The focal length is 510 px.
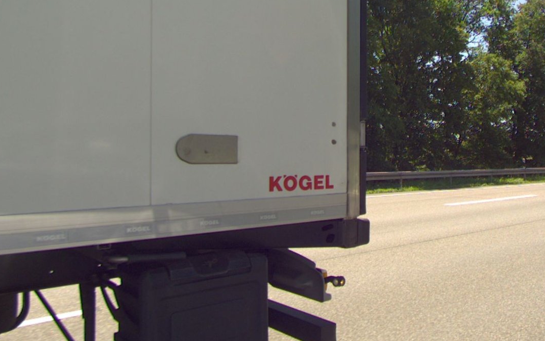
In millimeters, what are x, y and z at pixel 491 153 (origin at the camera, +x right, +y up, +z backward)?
(16753, 1187, -37567)

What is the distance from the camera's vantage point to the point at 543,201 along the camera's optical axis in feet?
50.0

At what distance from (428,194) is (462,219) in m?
6.93

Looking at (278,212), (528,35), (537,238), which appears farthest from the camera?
(528,35)

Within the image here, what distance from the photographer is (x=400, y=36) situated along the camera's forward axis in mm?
3051

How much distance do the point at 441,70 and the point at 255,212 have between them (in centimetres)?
2375

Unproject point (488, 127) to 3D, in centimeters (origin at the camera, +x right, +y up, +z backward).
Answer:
(1699, 323, -3865)

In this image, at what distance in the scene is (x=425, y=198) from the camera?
1647 cm

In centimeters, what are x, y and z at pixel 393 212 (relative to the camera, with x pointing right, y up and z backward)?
(306, -101, -1257)

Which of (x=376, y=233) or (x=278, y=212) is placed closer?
(x=376, y=233)

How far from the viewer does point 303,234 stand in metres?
9.34

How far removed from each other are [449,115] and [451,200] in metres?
19.0

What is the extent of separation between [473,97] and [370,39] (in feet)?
109

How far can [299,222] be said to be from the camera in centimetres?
1081

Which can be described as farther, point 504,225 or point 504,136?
point 504,136

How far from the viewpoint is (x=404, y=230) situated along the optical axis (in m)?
9.73

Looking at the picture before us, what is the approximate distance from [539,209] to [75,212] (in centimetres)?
1380

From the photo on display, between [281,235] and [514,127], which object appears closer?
[281,235]

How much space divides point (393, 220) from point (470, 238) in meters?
2.47

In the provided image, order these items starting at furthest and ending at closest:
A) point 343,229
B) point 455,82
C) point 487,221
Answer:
point 455,82
point 487,221
point 343,229

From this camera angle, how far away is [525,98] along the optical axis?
143ft

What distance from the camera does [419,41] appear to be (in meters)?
3.07

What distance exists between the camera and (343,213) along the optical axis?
40.8 ft
